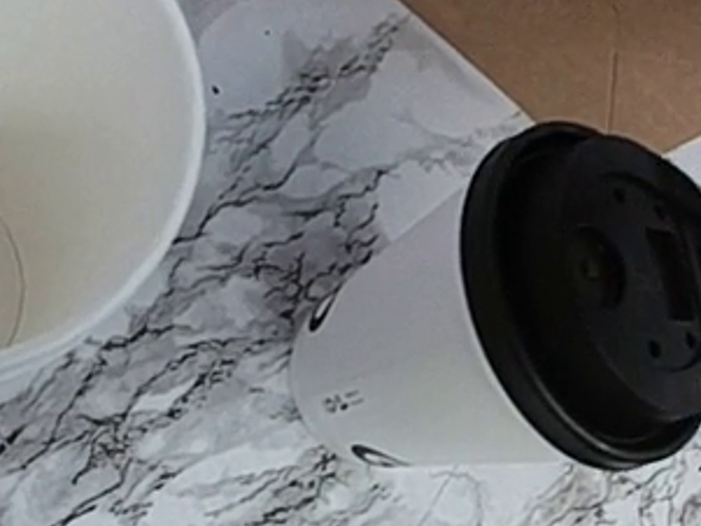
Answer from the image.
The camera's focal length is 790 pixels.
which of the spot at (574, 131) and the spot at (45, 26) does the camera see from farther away the spot at (574, 131)
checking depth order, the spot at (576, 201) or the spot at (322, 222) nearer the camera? the spot at (576, 201)
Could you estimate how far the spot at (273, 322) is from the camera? 26.6 cm
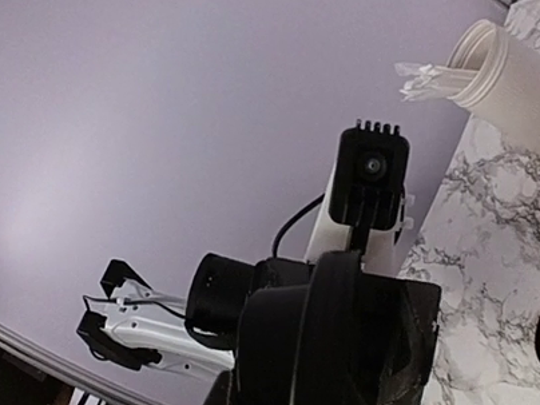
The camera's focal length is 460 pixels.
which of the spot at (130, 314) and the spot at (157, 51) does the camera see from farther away the spot at (157, 51)
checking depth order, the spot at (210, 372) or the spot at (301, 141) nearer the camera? the spot at (210, 372)
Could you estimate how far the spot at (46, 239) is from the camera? 77.9 cm
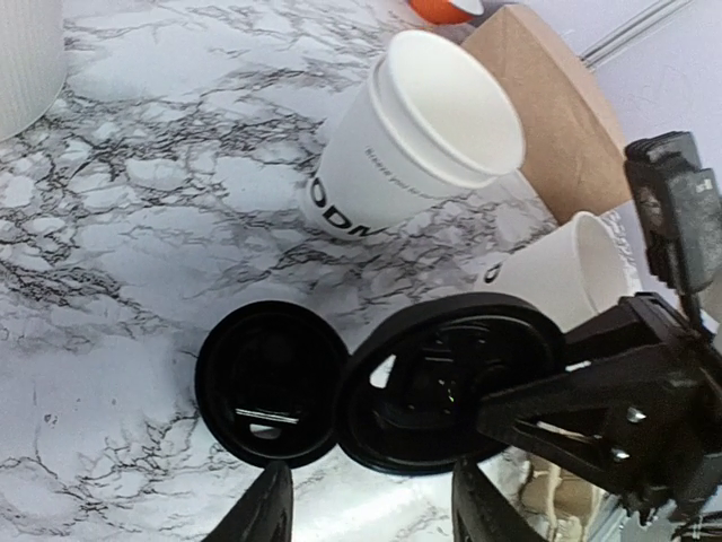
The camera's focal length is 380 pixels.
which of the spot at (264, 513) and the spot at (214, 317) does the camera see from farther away the spot at (214, 317)
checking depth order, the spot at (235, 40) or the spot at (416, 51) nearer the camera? the spot at (416, 51)
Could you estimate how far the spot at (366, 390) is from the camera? 12.7 cm
